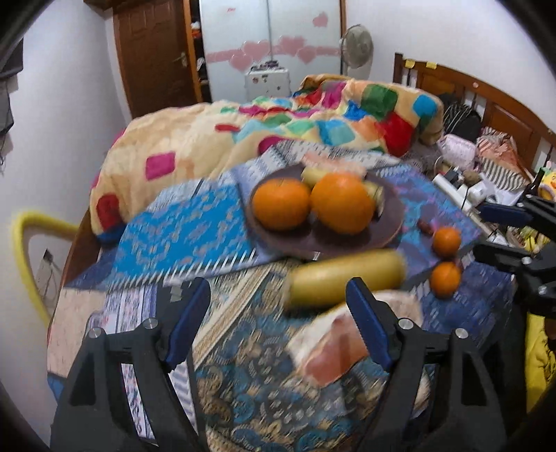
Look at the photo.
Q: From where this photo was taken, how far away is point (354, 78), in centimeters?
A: 164.5
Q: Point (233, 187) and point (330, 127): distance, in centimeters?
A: 43.1
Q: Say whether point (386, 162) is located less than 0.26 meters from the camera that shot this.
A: No
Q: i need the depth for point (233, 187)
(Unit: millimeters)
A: 325
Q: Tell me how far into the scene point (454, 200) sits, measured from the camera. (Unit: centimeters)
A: 52.5
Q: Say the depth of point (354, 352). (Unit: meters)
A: 0.132
